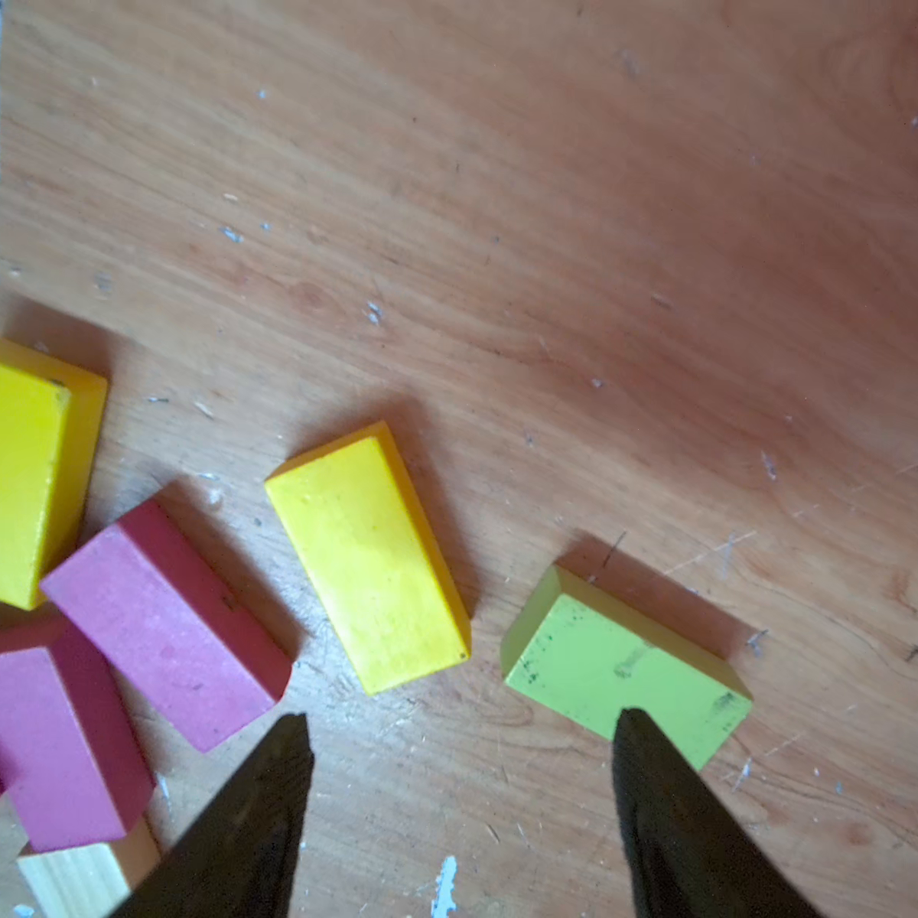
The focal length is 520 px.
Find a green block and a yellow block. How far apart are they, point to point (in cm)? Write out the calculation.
Green block: pixel (619, 668), depth ~ 13.4 cm
Yellow block: pixel (372, 557), depth ~ 12.8 cm
Offset in the image plane ~ 6.9 cm
Depth offset = 13.4 - 12.8 = 0.6 cm
Straight-line distance = sqrt(offset in the image plane**2 + depth offset**2) = sqrt(6.9**2 + 0.6**2) = 6.9 cm
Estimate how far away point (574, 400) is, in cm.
13.3
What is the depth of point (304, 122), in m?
0.119
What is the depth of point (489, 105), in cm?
11.8
